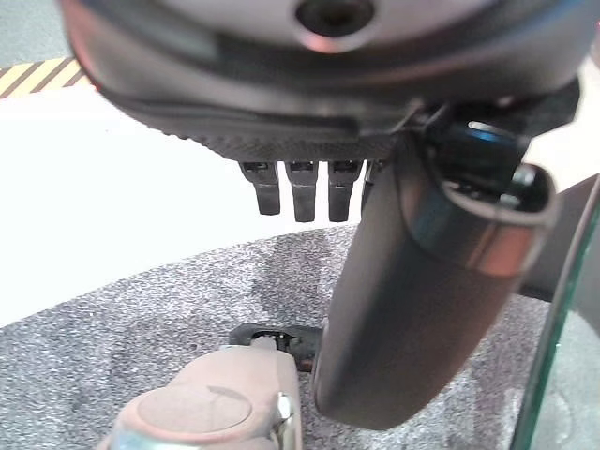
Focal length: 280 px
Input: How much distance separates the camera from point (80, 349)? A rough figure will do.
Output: 16 inches
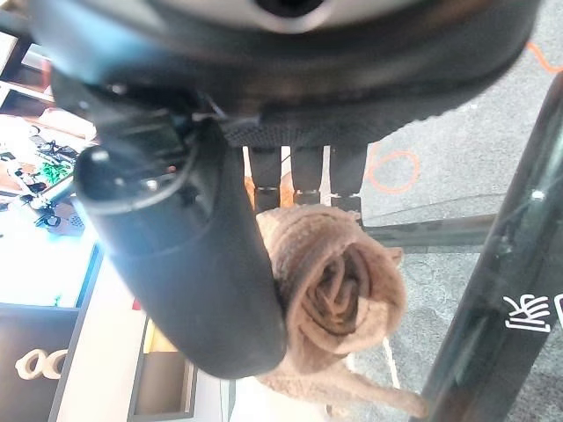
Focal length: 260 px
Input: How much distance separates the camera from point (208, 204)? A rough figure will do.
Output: 2 inches
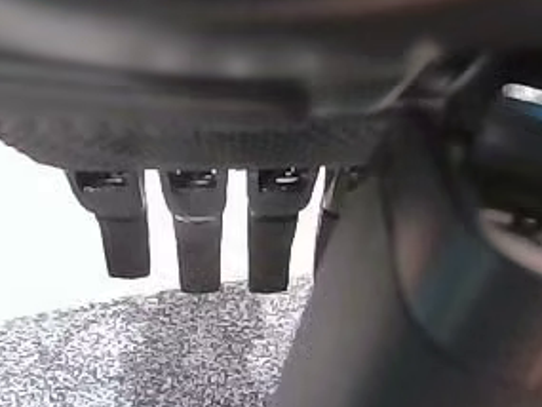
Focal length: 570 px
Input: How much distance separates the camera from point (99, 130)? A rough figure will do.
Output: 3 inches
